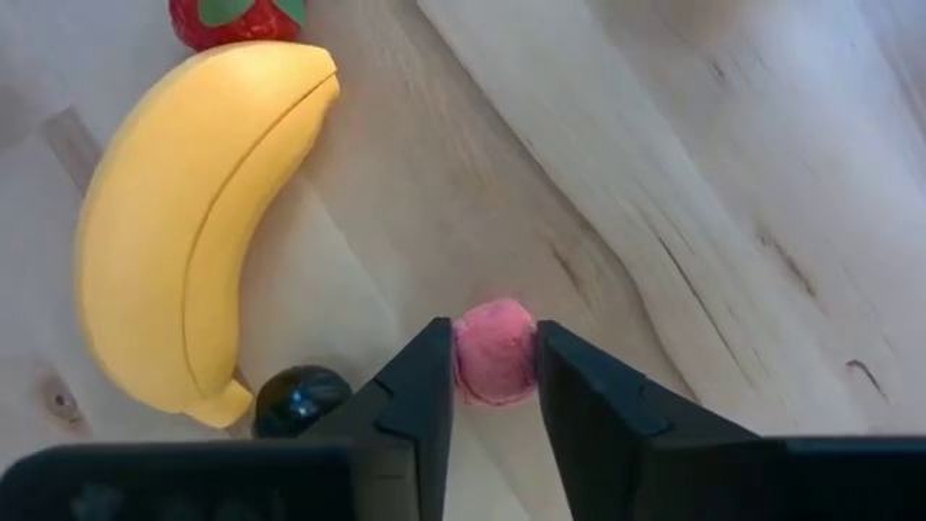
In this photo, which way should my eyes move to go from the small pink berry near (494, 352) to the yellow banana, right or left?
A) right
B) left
B
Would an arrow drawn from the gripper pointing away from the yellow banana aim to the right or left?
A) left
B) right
B
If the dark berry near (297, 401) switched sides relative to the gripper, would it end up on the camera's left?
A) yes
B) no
B
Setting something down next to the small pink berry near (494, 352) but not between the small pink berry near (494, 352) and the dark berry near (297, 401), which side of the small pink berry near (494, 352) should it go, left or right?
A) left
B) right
B
